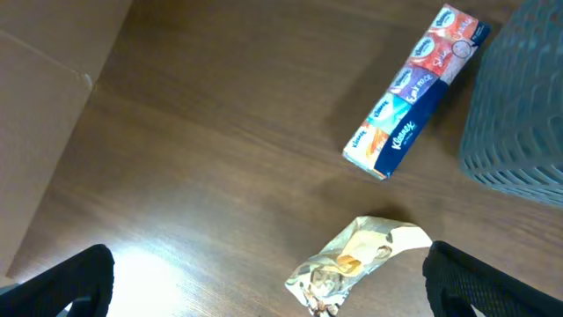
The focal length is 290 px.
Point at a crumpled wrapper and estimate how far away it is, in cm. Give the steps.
Location: (356, 260)
Opposite edges: (299, 301), (405, 222)
Size in pixels = √((405 − 299)² + (301 − 222)²) = 132 px
Actual size ≈ 17.5 cm
Depth = focal length × actual size ÷ size in pixels = 290 × 17.5 ÷ 132 = 38.4 cm
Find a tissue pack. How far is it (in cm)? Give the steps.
Location: (413, 92)
Opposite edges: (395, 76), (435, 105)
Size in pixels = √((435 − 395)² + (105 − 76)²) = 49 px
Actual size ≈ 6.8 cm
Depth = focal length × actual size ÷ size in pixels = 290 × 6.8 ÷ 49 = 40.2 cm
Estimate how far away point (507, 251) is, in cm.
39.9
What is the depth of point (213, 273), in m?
0.458
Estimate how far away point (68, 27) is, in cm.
49.0
